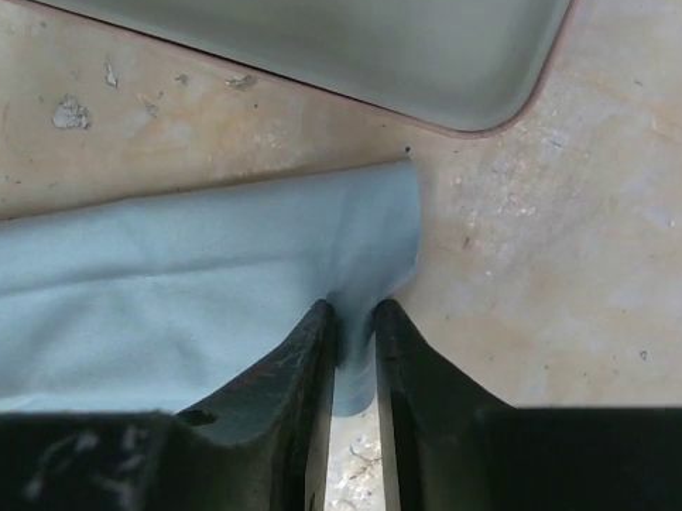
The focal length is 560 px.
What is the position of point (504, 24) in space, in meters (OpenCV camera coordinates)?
(0.037, -0.052, 0.120)

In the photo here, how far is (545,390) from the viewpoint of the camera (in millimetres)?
160

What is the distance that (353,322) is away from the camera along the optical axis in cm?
15.3

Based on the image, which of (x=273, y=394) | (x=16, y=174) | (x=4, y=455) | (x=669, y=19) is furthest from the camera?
(x=16, y=174)

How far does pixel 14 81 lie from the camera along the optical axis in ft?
0.433

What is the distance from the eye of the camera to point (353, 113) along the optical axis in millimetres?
130

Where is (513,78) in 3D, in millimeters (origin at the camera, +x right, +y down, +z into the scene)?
(40, -41, 124)

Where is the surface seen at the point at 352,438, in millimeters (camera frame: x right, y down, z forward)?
(4, 55, 170)

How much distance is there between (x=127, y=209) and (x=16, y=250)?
0.108 ft

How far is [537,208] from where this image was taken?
13.7cm

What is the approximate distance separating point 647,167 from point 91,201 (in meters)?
0.140

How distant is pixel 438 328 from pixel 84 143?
103mm

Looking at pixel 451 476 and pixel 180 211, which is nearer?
pixel 451 476

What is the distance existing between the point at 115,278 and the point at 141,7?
0.069 metres

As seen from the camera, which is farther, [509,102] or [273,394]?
[509,102]

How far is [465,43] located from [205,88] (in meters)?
0.061

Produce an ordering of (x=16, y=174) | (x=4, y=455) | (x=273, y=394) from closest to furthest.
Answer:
(x=4, y=455), (x=273, y=394), (x=16, y=174)

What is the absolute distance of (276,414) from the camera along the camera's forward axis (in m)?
0.074

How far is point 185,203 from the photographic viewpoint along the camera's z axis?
5.56 inches

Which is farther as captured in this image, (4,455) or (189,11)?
(189,11)

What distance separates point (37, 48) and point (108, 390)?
0.306ft

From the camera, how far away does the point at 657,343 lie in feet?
0.497

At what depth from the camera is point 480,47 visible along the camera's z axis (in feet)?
0.401
